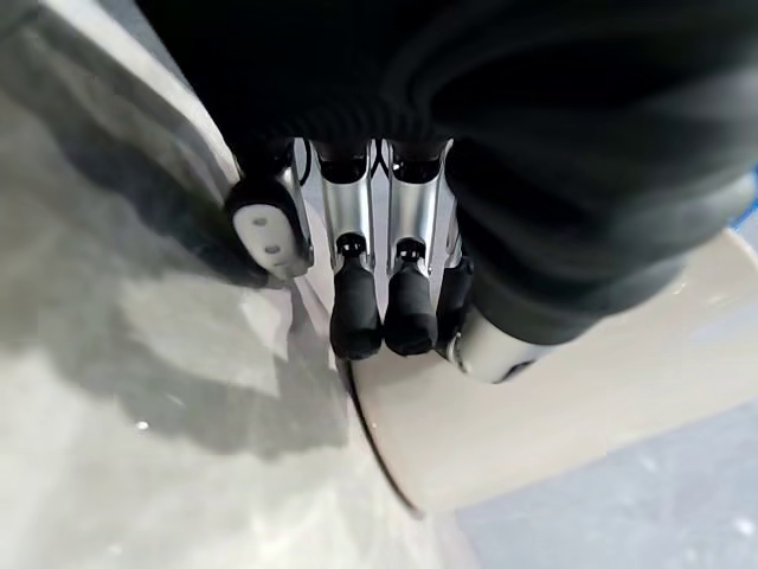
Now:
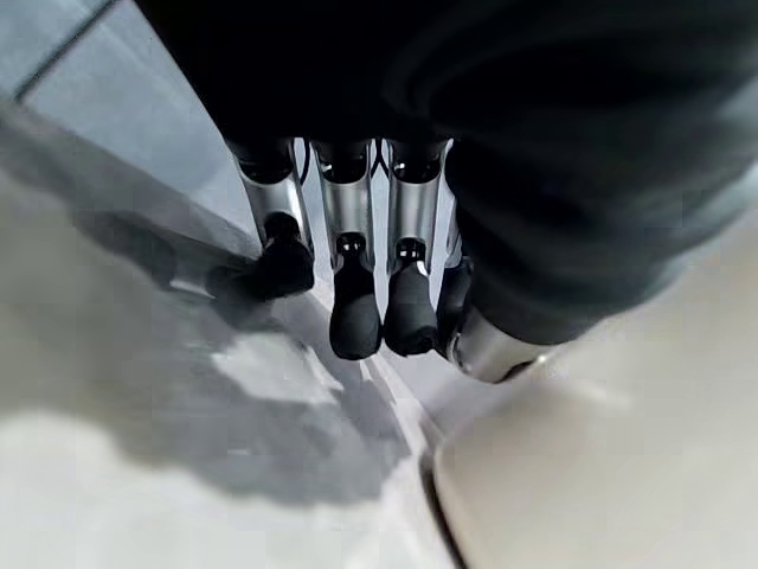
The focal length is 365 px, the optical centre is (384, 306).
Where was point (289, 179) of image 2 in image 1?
on the gripper
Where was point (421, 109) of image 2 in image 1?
on the gripper
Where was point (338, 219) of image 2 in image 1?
on the gripper
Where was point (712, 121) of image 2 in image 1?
on the gripper
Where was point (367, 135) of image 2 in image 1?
on the gripper
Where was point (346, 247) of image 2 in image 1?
on the gripper
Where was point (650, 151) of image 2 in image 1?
on the gripper
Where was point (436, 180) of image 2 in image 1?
on the gripper
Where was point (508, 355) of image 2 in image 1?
on the gripper
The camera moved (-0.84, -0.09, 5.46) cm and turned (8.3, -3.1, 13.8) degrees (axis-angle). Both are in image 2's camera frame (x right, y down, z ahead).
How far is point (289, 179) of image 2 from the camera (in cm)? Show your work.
Same point in image 1: it moves with the camera, so can't triangulate
Estimated depth ≈ 12.3 cm
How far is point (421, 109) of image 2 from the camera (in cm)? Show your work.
Same point in image 1: it moves with the camera, so can't triangulate
Estimated depth ≈ 6.2 cm
